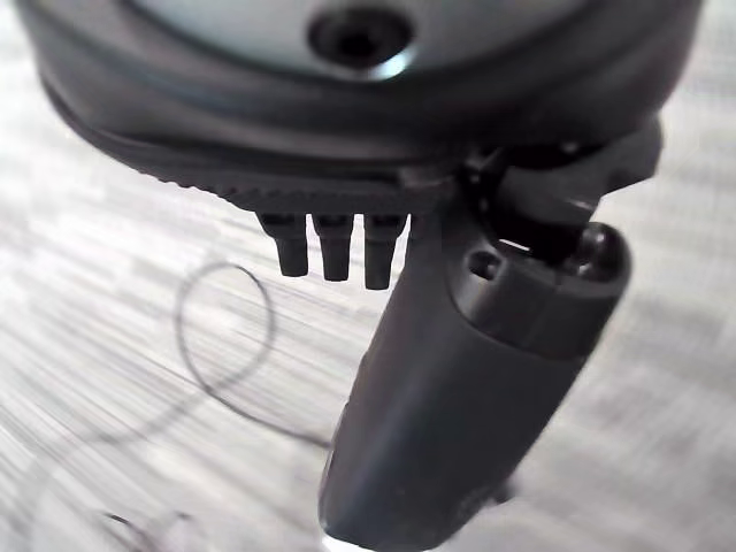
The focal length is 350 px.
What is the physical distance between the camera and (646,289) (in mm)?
580

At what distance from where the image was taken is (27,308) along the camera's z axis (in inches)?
33.86

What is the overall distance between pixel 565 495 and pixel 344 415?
22.00 inches

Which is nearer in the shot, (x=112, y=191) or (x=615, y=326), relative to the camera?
(x=615, y=326)

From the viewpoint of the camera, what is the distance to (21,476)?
72.4 cm

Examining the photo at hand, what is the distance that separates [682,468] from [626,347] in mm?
183

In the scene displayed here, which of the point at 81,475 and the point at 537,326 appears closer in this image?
the point at 537,326

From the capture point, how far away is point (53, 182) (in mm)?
982

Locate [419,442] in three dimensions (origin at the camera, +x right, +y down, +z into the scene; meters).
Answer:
(0.015, 0.047, 0.105)

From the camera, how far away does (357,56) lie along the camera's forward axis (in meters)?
0.039

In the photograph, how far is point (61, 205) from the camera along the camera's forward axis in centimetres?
94.6

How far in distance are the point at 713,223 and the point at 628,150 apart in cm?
78.0

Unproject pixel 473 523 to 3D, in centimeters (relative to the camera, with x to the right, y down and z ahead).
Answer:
(16.0, 36.1, 53.1)

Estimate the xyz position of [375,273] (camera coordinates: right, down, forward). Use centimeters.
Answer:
(0.3, -0.6, 13.9)

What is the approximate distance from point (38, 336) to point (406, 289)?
110.1 centimetres

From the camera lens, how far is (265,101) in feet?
0.141

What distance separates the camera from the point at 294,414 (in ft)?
2.097

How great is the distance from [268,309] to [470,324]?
694 millimetres

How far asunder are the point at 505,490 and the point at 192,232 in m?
0.822

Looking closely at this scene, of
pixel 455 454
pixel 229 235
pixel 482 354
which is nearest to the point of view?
pixel 482 354

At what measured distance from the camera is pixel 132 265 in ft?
2.729

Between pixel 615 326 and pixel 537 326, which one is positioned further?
pixel 615 326

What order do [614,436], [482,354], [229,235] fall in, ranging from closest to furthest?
[482,354] → [614,436] → [229,235]
